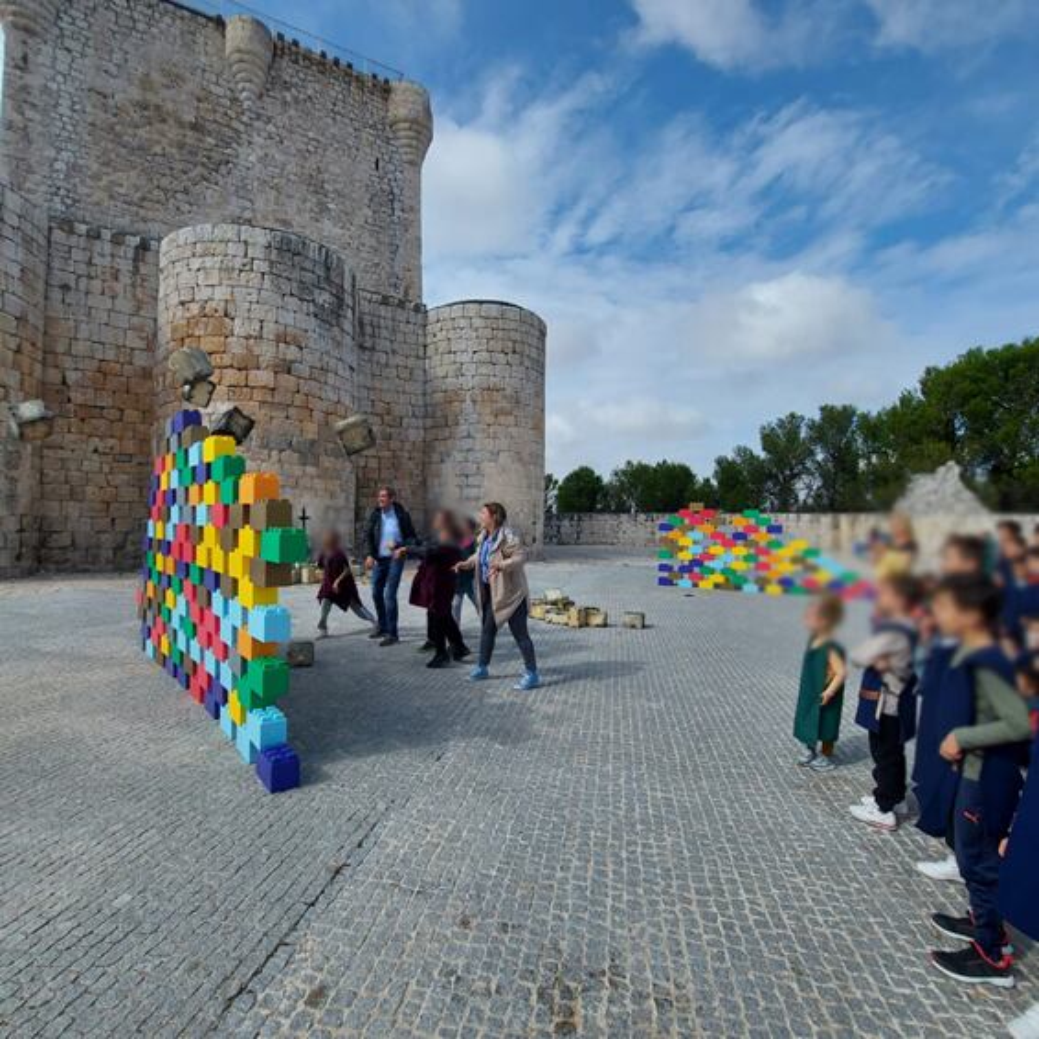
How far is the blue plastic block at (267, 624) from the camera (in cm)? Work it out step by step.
Edge pixels: (247, 624), (291, 624)
Physical size ≈ 22.0 cm
Apparent size = 291 − 247 = 44 px
Focal length ≈ 630 px
Distance from the camera = focal length × physical size / apparent size = 630 × 22.0 / 44 = 315.0 cm
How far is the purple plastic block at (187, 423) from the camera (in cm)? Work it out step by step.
Edge pixels: (168, 423), (203, 423)
Physical size ≈ 26.4 cm
Apparent size = 203 − 168 = 35 px
Distance from the camera = focal length × physical size / apparent size = 630 × 26.4 / 35 = 475.2 cm
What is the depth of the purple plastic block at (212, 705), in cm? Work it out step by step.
Edge pixels: (205, 694), (219, 718)
Physical size ≈ 17.4 cm
Apparent size = √((219 − 205)² + (718 − 694)²) = 28 px
Distance from the camera = focal length × physical size / apparent size = 630 × 17.4 / 28 = 391.5 cm
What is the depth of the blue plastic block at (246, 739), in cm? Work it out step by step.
Edge pixels: (249, 715), (251, 764)
Physical size ≈ 25.9 cm
Apparent size = √((251 − 249)² + (764 − 715)²) = 49 px
Distance from the camera = focal length × physical size / apparent size = 630 × 25.9 / 49 = 333.0 cm
